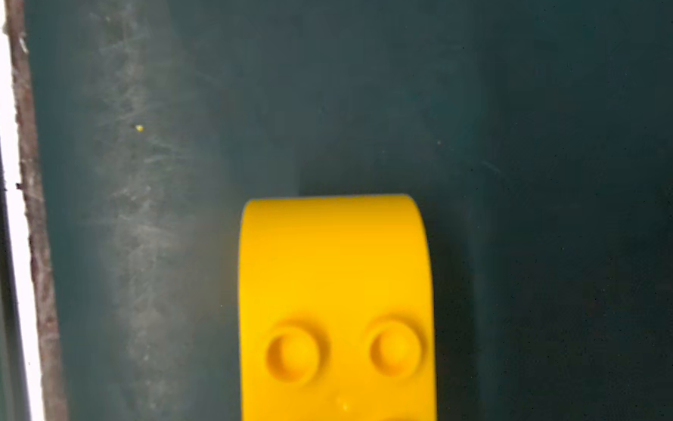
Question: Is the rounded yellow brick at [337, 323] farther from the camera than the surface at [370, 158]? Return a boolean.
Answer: false

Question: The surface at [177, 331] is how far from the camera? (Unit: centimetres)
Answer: 12.2 cm.

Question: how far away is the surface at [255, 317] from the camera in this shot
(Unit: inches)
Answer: About 3.3 in.

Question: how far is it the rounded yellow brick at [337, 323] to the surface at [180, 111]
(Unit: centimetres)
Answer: I get 6.6 cm.

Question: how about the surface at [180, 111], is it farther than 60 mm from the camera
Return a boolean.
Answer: true

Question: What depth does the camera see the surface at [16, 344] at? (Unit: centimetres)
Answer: Approximately 12.2 cm.

